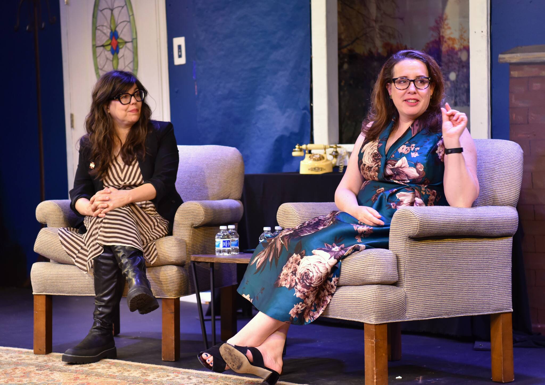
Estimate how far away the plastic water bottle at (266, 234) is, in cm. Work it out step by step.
Edges: (265, 226), (265, 240)
Real span across the view ≈ 6.3 cm
Apparent span = 240 - 226 = 14 px
Focal length ≈ 1260 px
Distance = focal length × real span / apparent span = 1260 × 6.3 / 14 = 567.0 cm
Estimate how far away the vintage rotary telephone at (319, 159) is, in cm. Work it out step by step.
Edges: (291, 154), (339, 154)
Real span across the view ≈ 27.8 cm
Apparent span = 339 - 291 = 48 px
Distance = focal length × real span / apparent span = 1260 × 27.8 / 48 = 729.8 cm
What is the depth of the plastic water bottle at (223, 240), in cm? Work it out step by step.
Edges: (223, 225), (223, 255)
Real span across the view ≈ 14.3 cm
Apparent span = 255 - 225 = 30 px
Distance = focal length × real span / apparent span = 1260 × 14.3 / 30 = 600.6 cm
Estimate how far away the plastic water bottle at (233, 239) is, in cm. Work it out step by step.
Edges: (232, 224), (236, 254)
Real span across the view ≈ 14.8 cm
Apparent span = √((236 - 232)² + (254 - 224)²) = 30 px
Distance = focal length × real span / apparent span = 1260 × 14.8 / 30 = 621.6 cm
